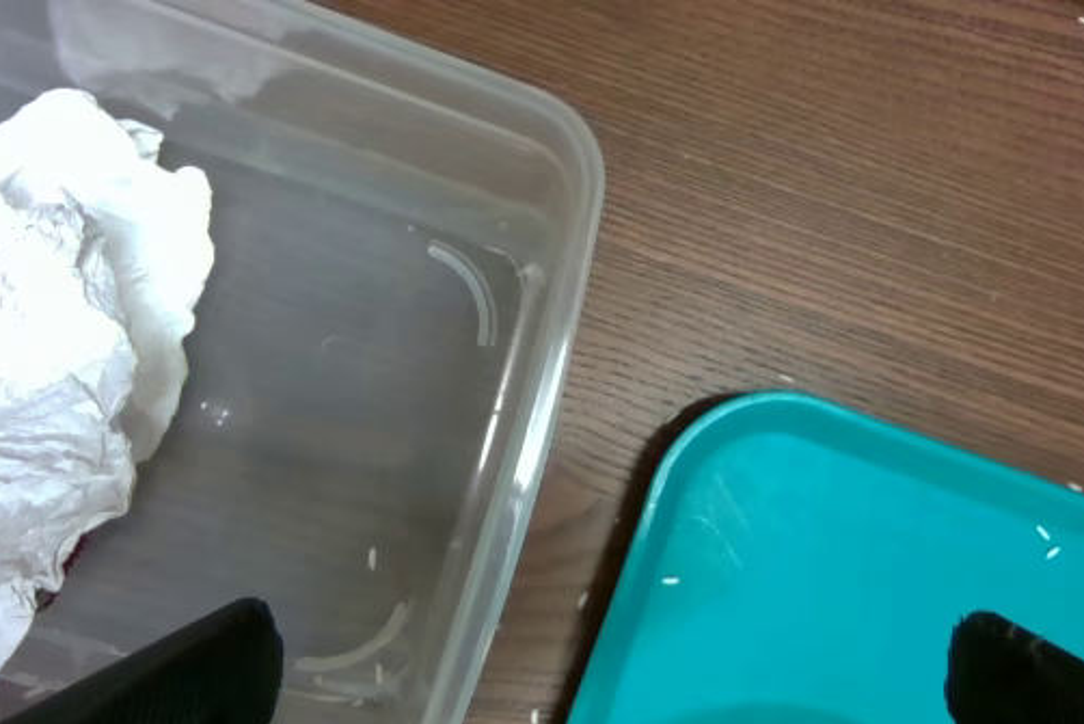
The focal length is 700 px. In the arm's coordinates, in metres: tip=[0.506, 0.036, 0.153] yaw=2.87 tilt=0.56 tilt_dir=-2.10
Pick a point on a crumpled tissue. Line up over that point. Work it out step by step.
Crumpled tissue: pixel (44, 390)
Where the gripper would land: (542, 523)
Offset right in the image ~ -0.129 m
Offset up in the image ~ 0.039 m
Image right, in the arm's axes = (cos(yaw), sin(yaw)) = (cos(2.87), sin(2.87)) = (-0.963, 0.268)
Image up, in the arm's axes = (-sin(yaw), cos(yaw)) = (-0.268, -0.963)
Move = offset right * image right + offset up * image up = -0.129 * (-0.963, 0.268) + 0.039 * (-0.268, -0.963) = (0.114, -0.072) m
Target = tip + move = (0.506, 0.036) + (0.114, -0.072) = (0.620, -0.036) m
Length of the move = sqrt(0.114**2 + (-0.072)**2) = 0.135 m
Lined up before the move (within 0.02 m)? 0.135 >= 0.02, so no
